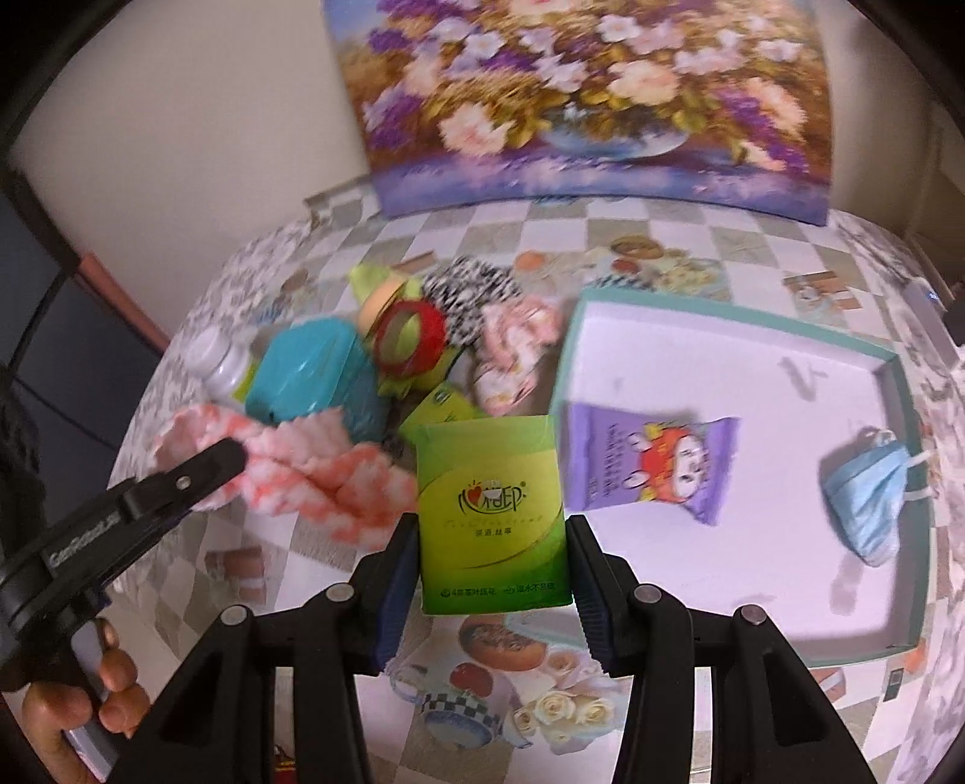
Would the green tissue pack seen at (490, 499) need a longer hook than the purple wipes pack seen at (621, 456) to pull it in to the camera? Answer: No
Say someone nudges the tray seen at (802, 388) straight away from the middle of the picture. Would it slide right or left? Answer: Right
